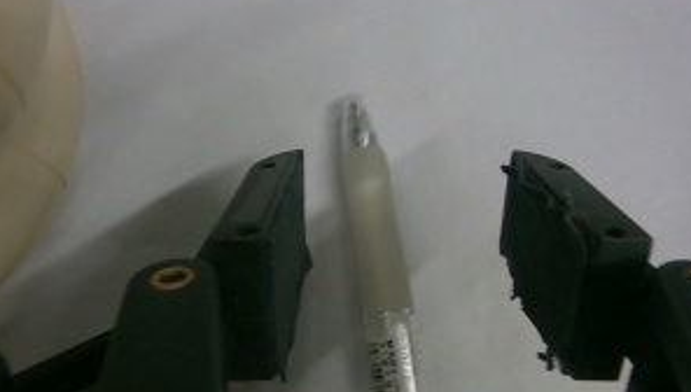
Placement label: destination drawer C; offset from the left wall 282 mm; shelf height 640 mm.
[request] depth of the pen at pixel (379, 281)
I need it in cm. Roughly is fine.
[reply] roughly 11cm
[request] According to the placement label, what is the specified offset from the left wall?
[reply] 282 mm
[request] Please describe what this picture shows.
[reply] A pen with a pale grip lies on a white surface between the dark jaws of a gripper, with part of a cream-coloured rounded object at the left edge.
[request] is the spot at (666, 318) further away than 9cm from cam
True or false?
[reply] false
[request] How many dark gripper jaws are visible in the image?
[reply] Two
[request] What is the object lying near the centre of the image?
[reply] A pen
[request] Need the closer of the spot at (92, 269) and the spot at (512, 33) to the camera.
[reply] the spot at (92, 269)
